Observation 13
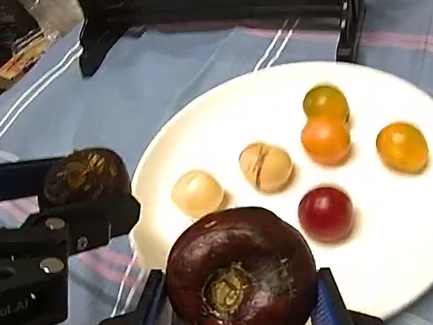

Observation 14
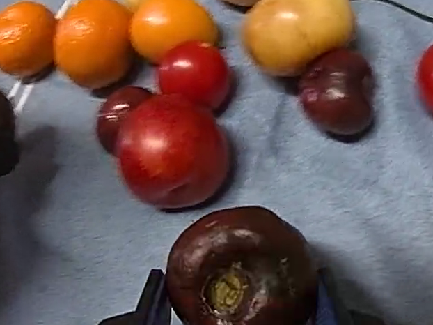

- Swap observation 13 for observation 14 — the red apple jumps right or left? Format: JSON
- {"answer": "left"}
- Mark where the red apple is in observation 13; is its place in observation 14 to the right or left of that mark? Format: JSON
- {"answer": "left"}
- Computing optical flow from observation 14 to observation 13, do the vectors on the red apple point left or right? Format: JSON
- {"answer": "right"}
